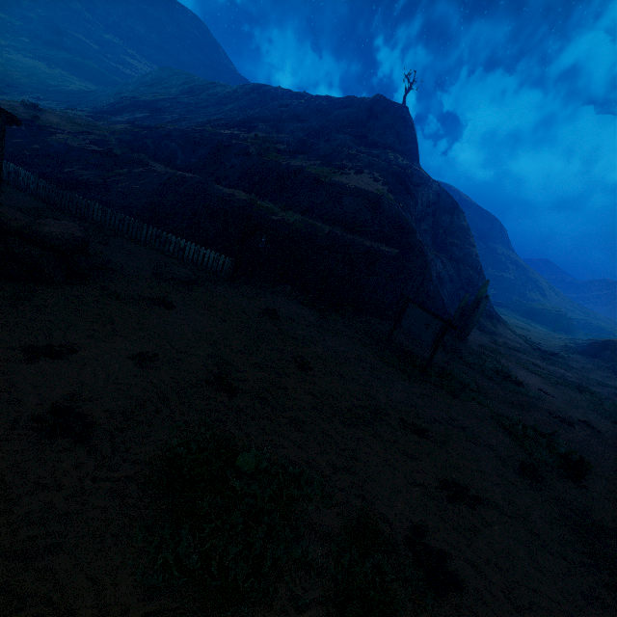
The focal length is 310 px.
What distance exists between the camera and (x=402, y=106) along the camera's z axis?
38.8m

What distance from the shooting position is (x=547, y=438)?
31.2 ft

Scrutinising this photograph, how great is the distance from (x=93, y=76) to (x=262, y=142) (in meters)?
81.2

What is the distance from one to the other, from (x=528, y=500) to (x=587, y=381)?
72.5 ft

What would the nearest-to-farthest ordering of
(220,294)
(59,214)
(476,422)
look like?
(476,422), (220,294), (59,214)

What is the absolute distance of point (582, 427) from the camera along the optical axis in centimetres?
1220

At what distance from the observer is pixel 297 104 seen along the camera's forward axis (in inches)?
1578

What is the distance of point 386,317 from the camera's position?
687 inches

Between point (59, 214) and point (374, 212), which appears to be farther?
point (374, 212)

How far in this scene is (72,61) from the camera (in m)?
74.3

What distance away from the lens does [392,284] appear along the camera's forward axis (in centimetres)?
1822

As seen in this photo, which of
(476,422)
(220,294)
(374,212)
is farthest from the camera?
(374,212)

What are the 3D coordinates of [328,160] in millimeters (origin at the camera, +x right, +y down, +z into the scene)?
(1710, -12802, 26688)

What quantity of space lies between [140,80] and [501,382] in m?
84.9

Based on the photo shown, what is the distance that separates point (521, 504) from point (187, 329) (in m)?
8.58

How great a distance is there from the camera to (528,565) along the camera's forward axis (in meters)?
4.91

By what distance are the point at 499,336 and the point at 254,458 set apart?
1175 inches

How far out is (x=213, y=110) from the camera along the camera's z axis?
45.1 meters

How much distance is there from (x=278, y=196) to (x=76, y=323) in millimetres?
16230

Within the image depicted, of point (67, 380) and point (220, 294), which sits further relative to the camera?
point (220, 294)

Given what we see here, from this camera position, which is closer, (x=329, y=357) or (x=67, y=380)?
(x=67, y=380)

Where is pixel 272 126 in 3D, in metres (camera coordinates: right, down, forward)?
(-4.09, -20.54, 34.88)

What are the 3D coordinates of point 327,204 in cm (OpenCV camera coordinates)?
(119, -656, 1953)
